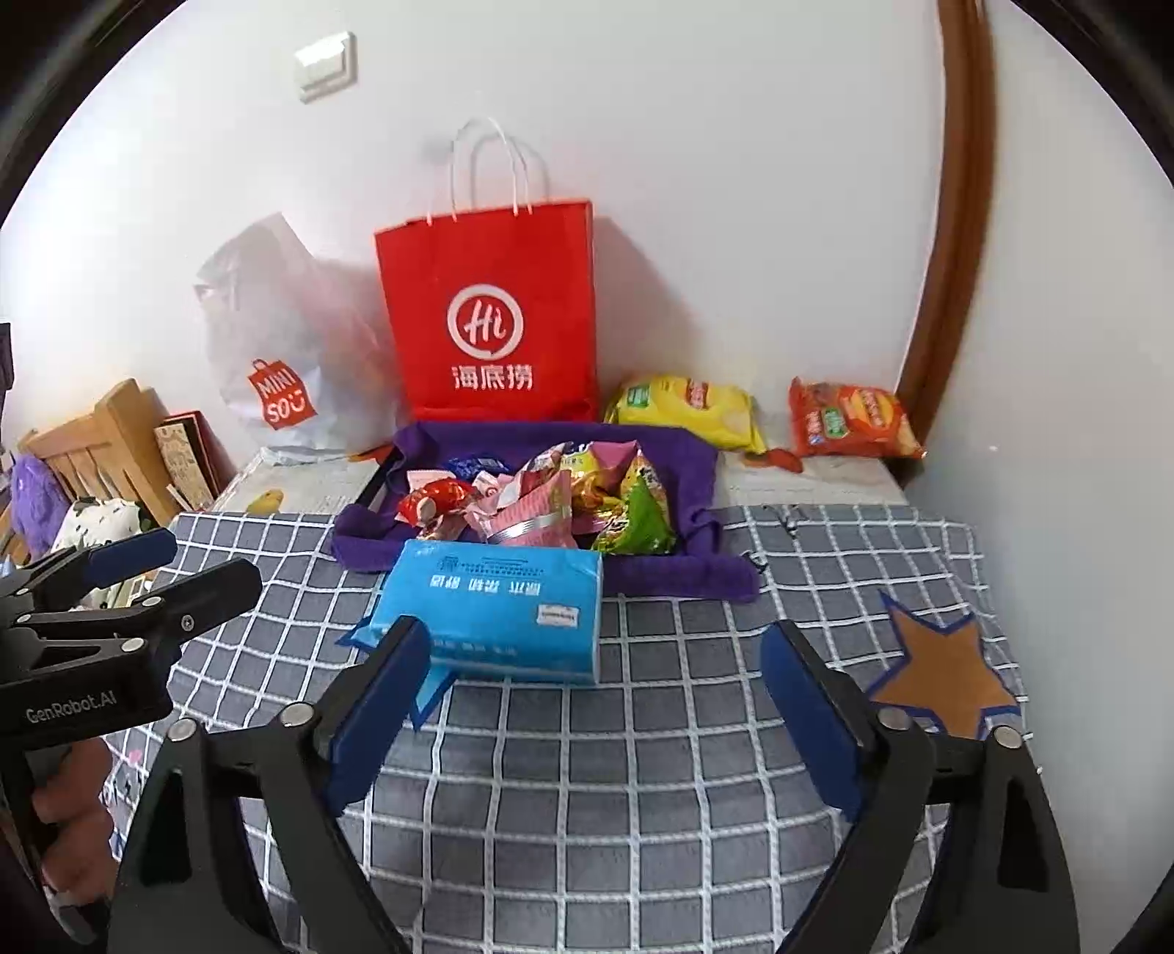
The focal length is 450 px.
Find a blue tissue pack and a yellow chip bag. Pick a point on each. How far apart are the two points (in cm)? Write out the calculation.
Blue tissue pack: at (499, 610), depth ≈ 28.0 cm
Yellow chip bag: at (719, 412), depth ≈ 51.7 cm
Offset in the image plane ≈ 27.2 cm
Depth offset = 51.7 - 28.0 = 23.7 cm
Distance = sqrt(offset in the image plane^2 + depth offset^2) = sqrt(27.2^2 + 23.7^2) = 36.1 cm
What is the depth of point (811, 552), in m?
0.387
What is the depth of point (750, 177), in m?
0.401
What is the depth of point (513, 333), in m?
0.443
